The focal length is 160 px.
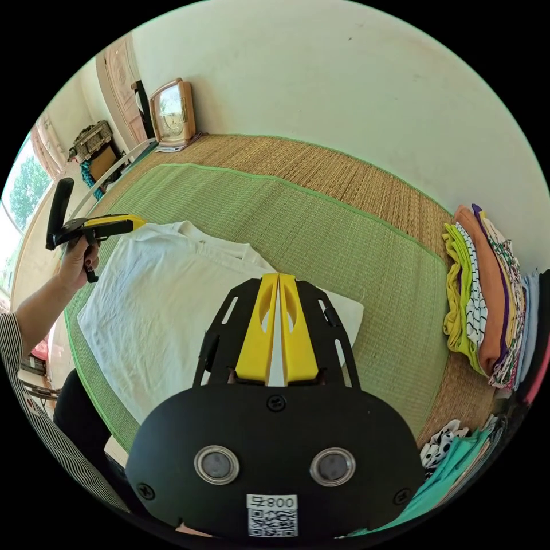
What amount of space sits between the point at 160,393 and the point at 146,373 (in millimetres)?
50

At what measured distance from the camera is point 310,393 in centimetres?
4.8

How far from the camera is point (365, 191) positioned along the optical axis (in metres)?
0.373

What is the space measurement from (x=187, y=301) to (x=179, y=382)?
0.490 feet

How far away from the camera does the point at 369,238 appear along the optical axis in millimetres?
311

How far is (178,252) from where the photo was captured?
30.9 cm

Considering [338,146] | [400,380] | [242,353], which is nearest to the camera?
[242,353]

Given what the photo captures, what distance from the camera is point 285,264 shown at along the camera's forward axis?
11.60 inches

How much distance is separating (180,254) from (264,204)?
0.222 m

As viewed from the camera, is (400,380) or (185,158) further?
(185,158)

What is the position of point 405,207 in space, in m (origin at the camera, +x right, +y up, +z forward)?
(0.383, 0.215, 0.353)

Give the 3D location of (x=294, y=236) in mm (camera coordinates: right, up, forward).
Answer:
(36, 90, 319)

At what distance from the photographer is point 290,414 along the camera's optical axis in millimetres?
41

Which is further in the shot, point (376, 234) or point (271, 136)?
point (271, 136)

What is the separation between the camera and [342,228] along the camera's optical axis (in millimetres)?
325

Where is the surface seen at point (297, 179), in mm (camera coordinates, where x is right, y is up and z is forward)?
(55, 278, 391)

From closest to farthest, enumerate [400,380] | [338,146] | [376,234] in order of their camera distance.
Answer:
1. [400,380]
2. [376,234]
3. [338,146]

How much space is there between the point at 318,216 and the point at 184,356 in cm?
38.9

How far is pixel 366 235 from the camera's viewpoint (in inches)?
12.36

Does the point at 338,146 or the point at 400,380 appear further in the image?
the point at 338,146

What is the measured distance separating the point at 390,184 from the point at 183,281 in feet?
2.126

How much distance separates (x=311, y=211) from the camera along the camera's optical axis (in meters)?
0.344

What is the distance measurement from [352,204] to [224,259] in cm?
33.5
